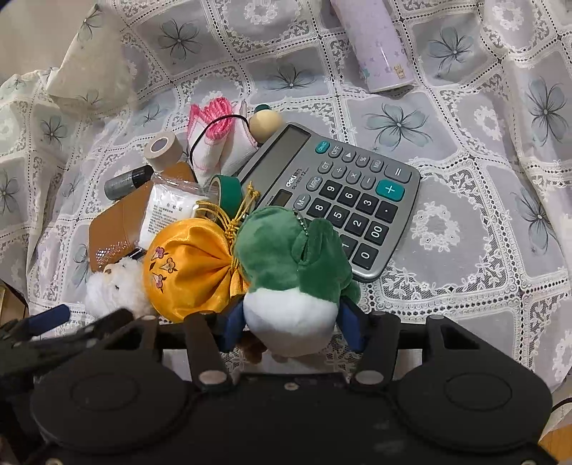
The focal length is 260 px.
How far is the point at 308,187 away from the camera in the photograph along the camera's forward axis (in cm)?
22.5

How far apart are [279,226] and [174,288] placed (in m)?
0.089

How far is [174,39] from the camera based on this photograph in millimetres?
274

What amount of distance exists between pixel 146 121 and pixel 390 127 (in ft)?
1.251

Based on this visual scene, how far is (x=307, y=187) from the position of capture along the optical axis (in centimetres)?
22.5

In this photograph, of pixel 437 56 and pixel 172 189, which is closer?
pixel 172 189

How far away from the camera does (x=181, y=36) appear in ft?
0.887

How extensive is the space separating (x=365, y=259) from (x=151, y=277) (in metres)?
0.154

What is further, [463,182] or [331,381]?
[463,182]

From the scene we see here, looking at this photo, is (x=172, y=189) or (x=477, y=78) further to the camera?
(x=477, y=78)

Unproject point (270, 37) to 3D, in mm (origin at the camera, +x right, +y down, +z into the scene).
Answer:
(-30, -262, 282)

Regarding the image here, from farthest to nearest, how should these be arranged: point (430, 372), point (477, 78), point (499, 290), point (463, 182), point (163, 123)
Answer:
point (163, 123)
point (477, 78)
point (463, 182)
point (499, 290)
point (430, 372)

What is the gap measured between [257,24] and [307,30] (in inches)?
2.61

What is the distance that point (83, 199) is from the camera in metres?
0.310

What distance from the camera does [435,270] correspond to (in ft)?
0.576

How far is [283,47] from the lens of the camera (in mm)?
294

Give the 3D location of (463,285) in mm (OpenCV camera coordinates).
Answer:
(124, 36, 164)

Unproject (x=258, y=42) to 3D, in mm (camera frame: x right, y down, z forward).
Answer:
(-46, -256, 285)

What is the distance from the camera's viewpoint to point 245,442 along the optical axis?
0.124 ft

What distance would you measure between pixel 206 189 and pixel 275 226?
4.81 inches

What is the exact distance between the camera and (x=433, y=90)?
266 mm

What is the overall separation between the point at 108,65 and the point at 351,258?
18.62 inches

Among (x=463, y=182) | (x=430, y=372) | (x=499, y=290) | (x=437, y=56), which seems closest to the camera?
(x=430, y=372)
